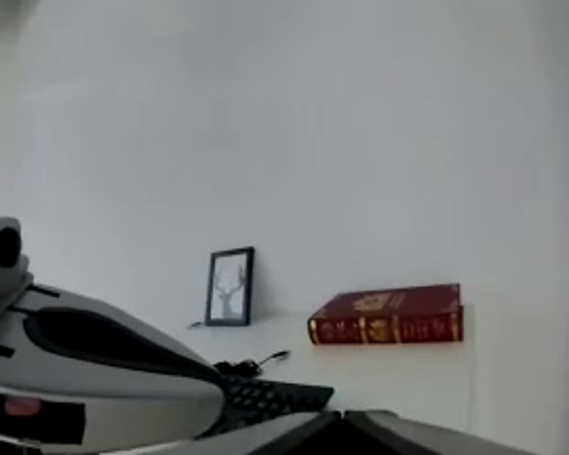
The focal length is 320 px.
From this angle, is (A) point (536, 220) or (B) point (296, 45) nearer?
(A) point (536, 220)

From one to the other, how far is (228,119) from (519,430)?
1.06 m

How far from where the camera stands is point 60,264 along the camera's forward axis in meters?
1.59

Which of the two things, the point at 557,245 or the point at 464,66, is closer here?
the point at 557,245

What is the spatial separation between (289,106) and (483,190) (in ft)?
1.56

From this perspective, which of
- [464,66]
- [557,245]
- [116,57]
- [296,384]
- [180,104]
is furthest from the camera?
[116,57]

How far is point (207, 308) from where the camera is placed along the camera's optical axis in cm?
87.1

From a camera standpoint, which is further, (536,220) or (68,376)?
(536,220)

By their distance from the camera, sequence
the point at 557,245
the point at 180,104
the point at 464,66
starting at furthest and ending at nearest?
the point at 180,104, the point at 464,66, the point at 557,245

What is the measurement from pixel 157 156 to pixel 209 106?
0.27 meters

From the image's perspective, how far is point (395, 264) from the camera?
64.7 centimetres

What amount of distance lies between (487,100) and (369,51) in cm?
27.0

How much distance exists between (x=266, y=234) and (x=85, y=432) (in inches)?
29.03

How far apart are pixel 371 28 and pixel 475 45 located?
222 mm

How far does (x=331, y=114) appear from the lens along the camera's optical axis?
2.278ft

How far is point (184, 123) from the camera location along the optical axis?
944 mm

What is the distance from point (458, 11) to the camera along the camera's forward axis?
52.3 cm

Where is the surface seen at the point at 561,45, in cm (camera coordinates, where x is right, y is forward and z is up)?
(49.4, 42.1, 36.4)

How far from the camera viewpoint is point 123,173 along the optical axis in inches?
44.90

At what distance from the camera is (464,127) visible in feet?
1.79

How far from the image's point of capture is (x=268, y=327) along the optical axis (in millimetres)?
736

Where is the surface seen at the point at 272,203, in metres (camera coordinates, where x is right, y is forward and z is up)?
(-0.029, 0.799, 0.060)

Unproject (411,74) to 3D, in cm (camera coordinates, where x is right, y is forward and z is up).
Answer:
(24.9, 59.1, 31.9)
